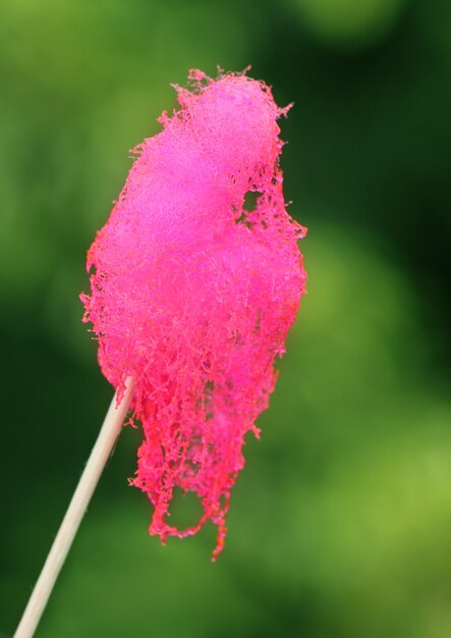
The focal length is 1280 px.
1. What's the range from the camera to the pale wooden skewer?
31.9 cm
2. How far from the camera would you say the cotton candy located at (200, 290) is?
33.5 cm
3. does the camera sit more than 20 cm from point (149, 263)
Yes
4. Depth to point (183, 232), please.
33.0 cm
5. Does the gap between the lens and point (182, 343) exceed 20 cm?
Yes
6. Depth to point (184, 233), please.
33.0 cm
